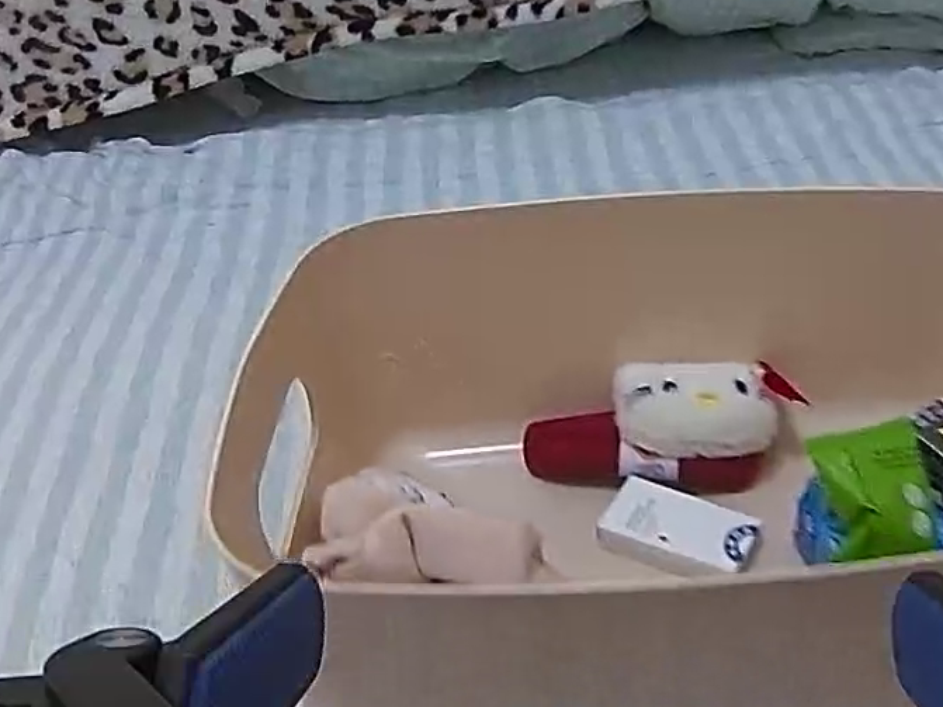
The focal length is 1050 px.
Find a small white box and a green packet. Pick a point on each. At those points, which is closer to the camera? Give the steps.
Small white box: pixel (678, 529), depth: about 40.8 cm
Green packet: pixel (872, 477), depth: about 36.2 cm
Comparison: 36.2 < 40.8
Answer: green packet
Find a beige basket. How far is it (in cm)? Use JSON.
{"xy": [682, 680], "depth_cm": 27.8}
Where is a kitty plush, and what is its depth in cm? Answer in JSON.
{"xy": [696, 406], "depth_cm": 42.4}
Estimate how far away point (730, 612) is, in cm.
25.8
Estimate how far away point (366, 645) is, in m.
0.268
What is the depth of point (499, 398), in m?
0.458
